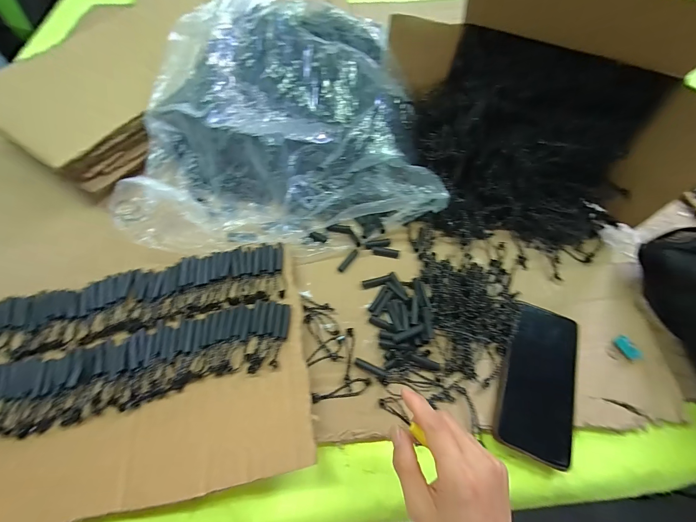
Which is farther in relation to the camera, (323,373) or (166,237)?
(166,237)

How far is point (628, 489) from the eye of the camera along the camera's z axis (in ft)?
0.978

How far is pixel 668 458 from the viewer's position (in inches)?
12.19

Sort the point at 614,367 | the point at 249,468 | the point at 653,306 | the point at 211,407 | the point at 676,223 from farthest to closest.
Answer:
the point at 676,223, the point at 653,306, the point at 614,367, the point at 211,407, the point at 249,468

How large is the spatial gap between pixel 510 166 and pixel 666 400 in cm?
31.4

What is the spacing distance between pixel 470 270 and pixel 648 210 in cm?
24.8

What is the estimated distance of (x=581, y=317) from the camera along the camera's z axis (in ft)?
1.202

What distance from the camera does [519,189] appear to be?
403mm

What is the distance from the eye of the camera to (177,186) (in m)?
0.431

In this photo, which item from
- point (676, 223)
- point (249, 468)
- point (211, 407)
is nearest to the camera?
point (249, 468)

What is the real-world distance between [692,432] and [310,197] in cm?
50.1

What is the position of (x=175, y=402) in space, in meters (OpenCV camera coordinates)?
(-0.177, 0.146, 0.305)

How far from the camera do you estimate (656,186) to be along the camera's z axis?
36.6 centimetres

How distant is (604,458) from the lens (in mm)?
305

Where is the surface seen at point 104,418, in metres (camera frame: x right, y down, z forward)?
(-0.245, 0.159, 0.298)

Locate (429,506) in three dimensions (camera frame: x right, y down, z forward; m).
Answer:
(0.057, 0.171, 0.205)

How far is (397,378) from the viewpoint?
0.332m

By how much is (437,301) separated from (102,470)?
0.380m

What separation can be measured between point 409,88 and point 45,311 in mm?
548

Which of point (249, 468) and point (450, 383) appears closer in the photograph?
point (249, 468)

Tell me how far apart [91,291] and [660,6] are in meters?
0.688

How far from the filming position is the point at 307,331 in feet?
1.155

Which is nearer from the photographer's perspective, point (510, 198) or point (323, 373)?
point (323, 373)
